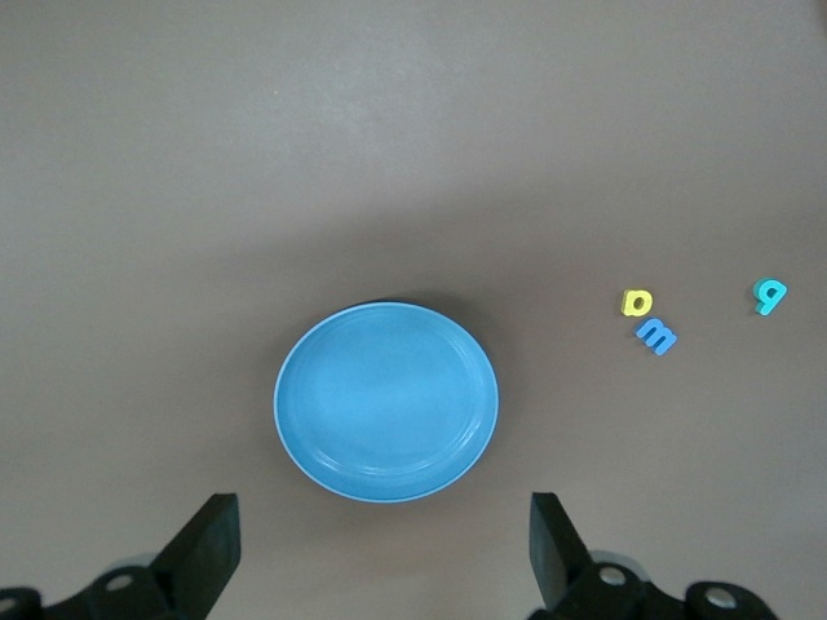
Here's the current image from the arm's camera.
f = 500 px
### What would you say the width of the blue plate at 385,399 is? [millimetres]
197

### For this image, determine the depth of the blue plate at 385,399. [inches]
18.2

